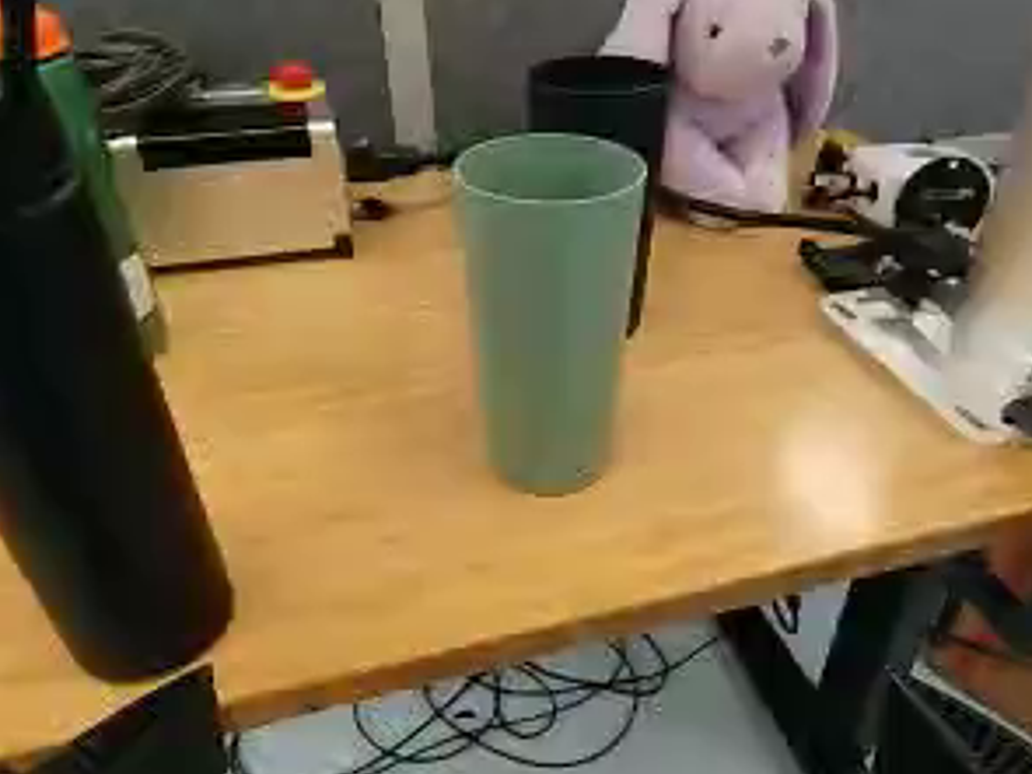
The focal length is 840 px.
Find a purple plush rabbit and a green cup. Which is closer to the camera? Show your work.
Purple plush rabbit: at (736, 19), depth ≈ 63.3 cm
Green cup: at (571, 229), depth ≈ 34.9 cm
Comparison: 34.9 < 63.3
Closer: green cup
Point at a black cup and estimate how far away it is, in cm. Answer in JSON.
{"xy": [578, 96], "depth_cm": 46.6}
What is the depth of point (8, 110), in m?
0.21
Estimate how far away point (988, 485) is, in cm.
46.4
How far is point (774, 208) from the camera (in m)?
0.73
